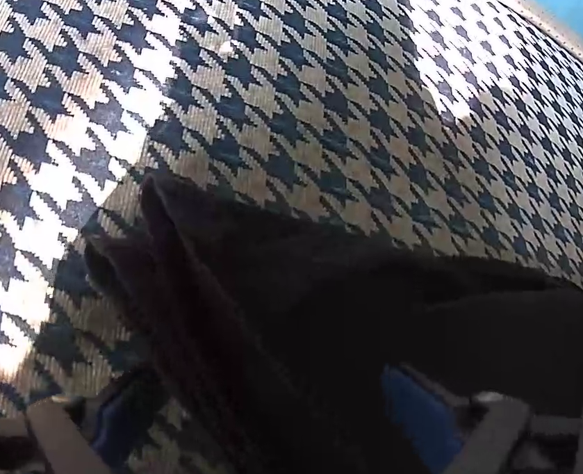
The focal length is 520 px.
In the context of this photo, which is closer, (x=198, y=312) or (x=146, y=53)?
(x=198, y=312)

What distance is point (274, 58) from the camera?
0.232 meters

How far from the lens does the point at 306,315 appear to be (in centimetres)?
16.3

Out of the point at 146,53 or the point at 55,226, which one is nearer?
the point at 55,226

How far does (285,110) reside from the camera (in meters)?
0.224

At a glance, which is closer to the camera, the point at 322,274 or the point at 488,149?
the point at 322,274

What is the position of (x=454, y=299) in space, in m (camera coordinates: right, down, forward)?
(0.067, 0.025, 0.205)

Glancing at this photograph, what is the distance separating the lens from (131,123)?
18.7 centimetres

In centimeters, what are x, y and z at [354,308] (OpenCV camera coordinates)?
(2.1, 2.4, 17.1)

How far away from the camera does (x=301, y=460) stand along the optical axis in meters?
0.138

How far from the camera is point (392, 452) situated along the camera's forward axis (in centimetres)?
15.5

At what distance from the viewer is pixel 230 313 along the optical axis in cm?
15.1

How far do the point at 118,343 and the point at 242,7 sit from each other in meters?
0.170

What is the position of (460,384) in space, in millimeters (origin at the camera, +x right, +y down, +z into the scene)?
(62, 53, 176)

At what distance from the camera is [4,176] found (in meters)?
0.156

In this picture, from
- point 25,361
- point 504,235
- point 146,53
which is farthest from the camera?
point 504,235

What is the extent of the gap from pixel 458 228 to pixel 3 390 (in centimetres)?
21.2

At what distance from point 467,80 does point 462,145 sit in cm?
5.5

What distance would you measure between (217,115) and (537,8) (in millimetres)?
357

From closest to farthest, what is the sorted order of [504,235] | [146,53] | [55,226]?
1. [55,226]
2. [146,53]
3. [504,235]

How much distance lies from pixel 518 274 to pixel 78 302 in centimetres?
19.6

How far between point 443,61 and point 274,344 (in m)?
0.222

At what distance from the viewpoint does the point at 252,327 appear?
15.3 cm
